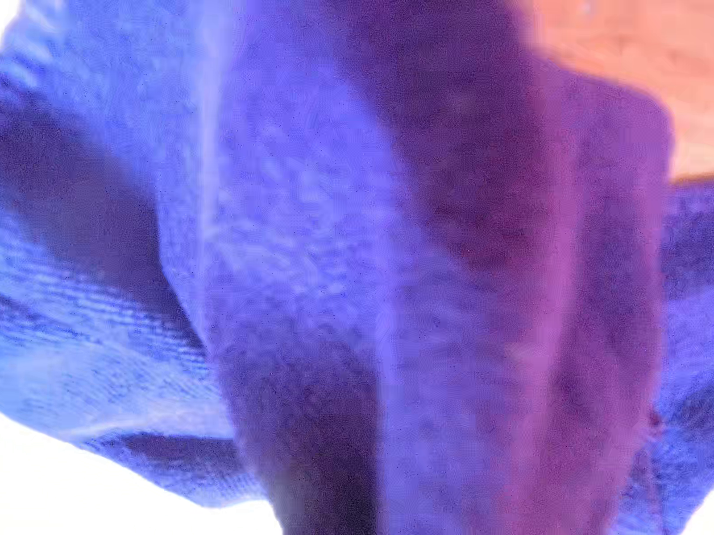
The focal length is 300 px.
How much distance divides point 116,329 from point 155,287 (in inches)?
0.46

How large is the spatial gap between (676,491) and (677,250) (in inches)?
2.87

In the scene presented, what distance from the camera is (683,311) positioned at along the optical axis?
0.07m

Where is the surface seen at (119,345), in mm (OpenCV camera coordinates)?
(-58, 18, 77)

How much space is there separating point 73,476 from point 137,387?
0.06m

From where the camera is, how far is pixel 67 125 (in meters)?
0.06

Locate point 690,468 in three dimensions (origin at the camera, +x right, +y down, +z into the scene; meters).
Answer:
(0.098, 0.055, 0.084)

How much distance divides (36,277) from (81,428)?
51 mm

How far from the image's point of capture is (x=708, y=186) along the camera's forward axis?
6.2 centimetres

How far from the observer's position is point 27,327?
76 mm

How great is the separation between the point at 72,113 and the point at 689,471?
0.18 m

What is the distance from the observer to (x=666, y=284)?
70 millimetres

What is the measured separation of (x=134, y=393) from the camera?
0.09 metres

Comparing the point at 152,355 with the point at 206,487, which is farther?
the point at 206,487

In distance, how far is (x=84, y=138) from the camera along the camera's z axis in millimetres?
64

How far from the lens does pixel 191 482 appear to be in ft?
0.34

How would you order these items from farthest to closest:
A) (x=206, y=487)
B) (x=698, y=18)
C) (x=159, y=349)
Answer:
1. (x=206, y=487)
2. (x=159, y=349)
3. (x=698, y=18)

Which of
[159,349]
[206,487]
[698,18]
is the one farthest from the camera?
[206,487]

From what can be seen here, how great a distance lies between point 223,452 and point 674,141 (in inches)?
5.82

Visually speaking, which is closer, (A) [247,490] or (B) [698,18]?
(B) [698,18]

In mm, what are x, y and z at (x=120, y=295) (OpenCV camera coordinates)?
(-54, 6, 72)

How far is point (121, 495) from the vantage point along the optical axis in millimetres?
113

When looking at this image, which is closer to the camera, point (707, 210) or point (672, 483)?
point (707, 210)
